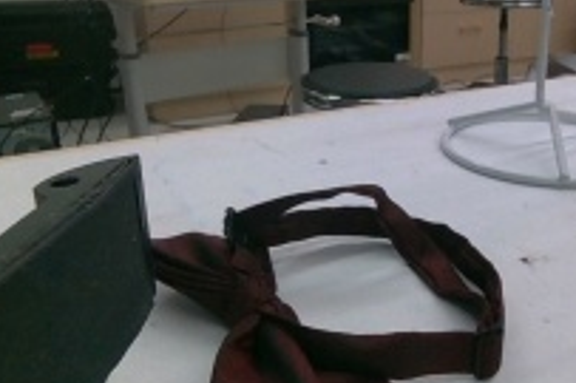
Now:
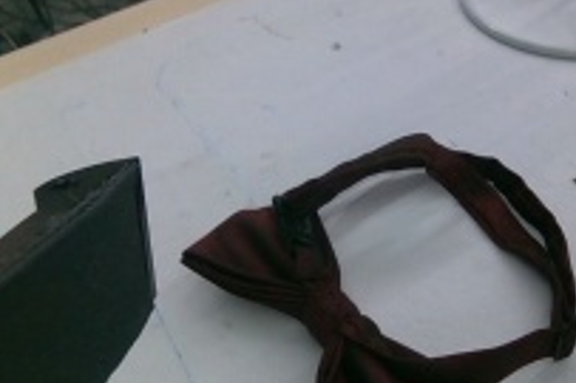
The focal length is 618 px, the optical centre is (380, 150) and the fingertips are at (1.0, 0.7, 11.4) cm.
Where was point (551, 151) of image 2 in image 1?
[504, 239]
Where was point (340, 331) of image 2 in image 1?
[259, 309]
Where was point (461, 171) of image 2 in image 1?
[411, 232]
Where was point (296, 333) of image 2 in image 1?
[217, 332]
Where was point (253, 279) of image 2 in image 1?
[189, 267]
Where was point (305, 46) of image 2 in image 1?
[294, 159]
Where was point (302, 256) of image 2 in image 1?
[240, 253]
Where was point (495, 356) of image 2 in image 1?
[409, 347]
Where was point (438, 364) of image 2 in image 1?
[348, 340]
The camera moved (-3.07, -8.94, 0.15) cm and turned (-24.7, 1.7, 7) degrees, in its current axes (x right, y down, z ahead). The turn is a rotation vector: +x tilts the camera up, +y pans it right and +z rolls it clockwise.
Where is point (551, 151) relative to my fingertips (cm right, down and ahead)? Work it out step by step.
Match in image 1: (504, 239)
Lens distortion: small
With the camera's turn undone = (504, 239) rotated by (24.7, -1.7, -7) degrees = (482, -48)
Parallax in y = -48 - 151 = -199 px
Pixels from centre = -48 - 150 = -198 px
Depth = (focal length · move down - pixels from centre · move ahead) / parallax = (618 · (-8.94) - (-198) · 0.15) / (-199) = (-5524.92 - (-29.7)) / (-199) = -5495.22 / (-199) = 27.6 cm
Right of the camera = (x - centre x) · depth / focal length = (551 - 380) · 27.6 / 618 = 7.6 cm
Down from the camera = (y - centre y) · depth / focal length = (151 - 150) · 27.6 / 618 = 0.0 cm
Offset = (right, down, depth) - fingertips = (7.6, 0.0, 27.6) - (1.0, 0.7, 11.4) = (6.6, -0.7, 16.2) cm
Between the fingers? no
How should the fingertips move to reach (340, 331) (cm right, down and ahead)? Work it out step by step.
Match in image 1: (259, 309)
Lens distortion: small
With the camera's turn undone = (259, 309) rotated by (24.7, -1.7, -7) degrees = (246, 53)
Parallax in y = 53 - 331 = -278 px
Pixels from centre = 53 - 150 = -97 px
Depth = (focal length · move down - pixels from centre · move ahead) / parallax = (618 · (-8.94) - (-97) · 0.15) / (-278) = (-5524.92 - (-14.55)) / (-278) = -5510.37 / (-278) = 19.8 cm
Right of the camera = (x - centre x) · depth / focal length = (340 - 380) · 19.8 / 618 = -1.3 cm
Down from the camera = (y - centre y) · depth / focal length = (331 - 150) · 19.8 / 618 = 5.8 cm
Offset = (right, down, depth) - fingertips = (-1.3, 5.8, 19.8) - (1.0, 0.7, 11.4) = (-2.3, 5.1, 8.4) cm
Between the fingers? no
